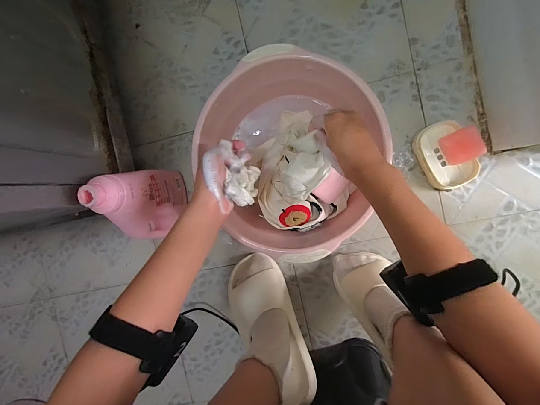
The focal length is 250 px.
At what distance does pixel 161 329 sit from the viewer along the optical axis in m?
0.249

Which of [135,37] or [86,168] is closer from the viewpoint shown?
[86,168]

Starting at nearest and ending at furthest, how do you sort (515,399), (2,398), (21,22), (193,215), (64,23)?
(515,399), (193,215), (21,22), (64,23), (2,398)

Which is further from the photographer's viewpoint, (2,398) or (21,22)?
(2,398)

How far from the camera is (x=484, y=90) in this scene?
454mm

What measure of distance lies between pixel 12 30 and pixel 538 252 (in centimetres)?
92.1

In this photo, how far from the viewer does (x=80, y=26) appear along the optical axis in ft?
1.522

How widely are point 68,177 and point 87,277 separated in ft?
1.037

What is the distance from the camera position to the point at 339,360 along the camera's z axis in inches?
20.07

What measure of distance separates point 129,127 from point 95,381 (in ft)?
1.625

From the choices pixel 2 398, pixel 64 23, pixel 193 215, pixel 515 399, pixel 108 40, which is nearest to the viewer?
pixel 515 399

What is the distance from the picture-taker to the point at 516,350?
18.7 cm

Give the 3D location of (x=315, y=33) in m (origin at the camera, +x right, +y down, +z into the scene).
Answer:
(0.091, -0.337, 0.507)

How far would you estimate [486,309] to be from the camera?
0.671ft

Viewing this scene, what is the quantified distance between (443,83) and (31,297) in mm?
1037

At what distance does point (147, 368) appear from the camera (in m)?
0.240

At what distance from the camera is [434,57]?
476 millimetres

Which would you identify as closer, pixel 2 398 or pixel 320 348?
pixel 320 348

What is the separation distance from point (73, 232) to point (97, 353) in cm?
50.8

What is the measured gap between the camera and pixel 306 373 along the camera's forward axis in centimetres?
43.0

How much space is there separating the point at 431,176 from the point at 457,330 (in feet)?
1.095

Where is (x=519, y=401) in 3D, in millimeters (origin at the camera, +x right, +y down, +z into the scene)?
(171, 136, 174)

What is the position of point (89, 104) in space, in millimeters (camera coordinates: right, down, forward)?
(-318, -174, 450)
